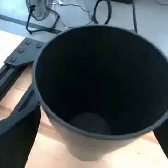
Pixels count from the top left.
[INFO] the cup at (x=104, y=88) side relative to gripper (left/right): Right
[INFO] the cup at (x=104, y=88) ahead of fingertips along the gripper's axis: 0.041 m
